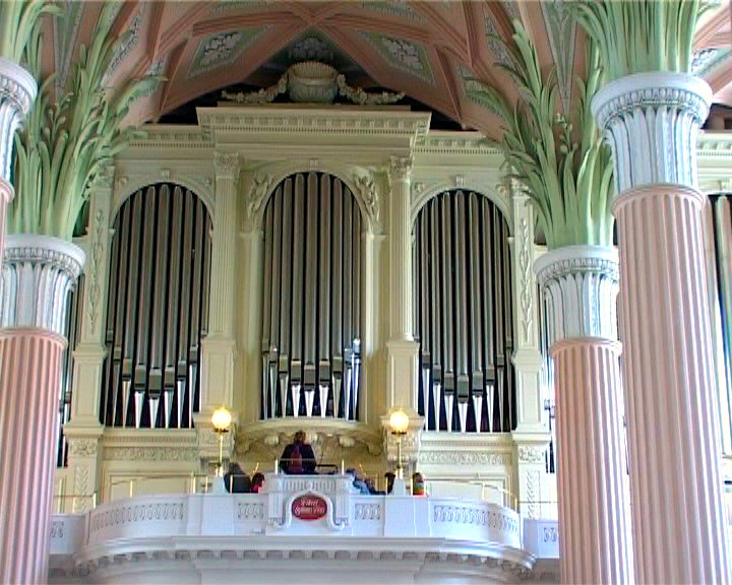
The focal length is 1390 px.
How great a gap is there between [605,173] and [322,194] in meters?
7.20

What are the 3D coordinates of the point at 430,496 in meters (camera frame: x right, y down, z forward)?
(0.97, 3.07, 20.95)

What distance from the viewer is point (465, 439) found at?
81.9ft

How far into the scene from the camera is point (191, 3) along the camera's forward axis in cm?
2423

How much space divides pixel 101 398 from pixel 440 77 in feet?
29.1

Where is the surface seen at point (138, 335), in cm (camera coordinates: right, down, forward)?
(-413, 79, 2533)

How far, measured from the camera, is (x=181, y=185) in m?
26.6

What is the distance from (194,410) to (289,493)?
211 inches

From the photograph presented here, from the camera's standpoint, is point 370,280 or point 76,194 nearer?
point 76,194

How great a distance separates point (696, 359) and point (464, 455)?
10461 mm

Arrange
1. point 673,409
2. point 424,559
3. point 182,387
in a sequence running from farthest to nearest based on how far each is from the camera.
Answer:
point 182,387, point 424,559, point 673,409

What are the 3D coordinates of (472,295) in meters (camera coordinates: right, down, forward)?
(1.97, 0.05, 25.83)

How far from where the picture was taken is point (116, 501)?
20734mm

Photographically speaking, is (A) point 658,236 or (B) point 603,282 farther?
(B) point 603,282

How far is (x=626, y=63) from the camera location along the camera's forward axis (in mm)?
16312

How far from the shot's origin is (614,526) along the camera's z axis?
19.3m

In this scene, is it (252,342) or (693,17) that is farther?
(252,342)

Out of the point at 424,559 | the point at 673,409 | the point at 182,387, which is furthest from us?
the point at 182,387

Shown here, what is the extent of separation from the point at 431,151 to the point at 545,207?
633 cm

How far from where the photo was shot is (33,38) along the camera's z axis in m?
17.9

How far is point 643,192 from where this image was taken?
51.4 feet

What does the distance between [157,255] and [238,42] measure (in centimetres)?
441

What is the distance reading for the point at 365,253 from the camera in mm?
25922
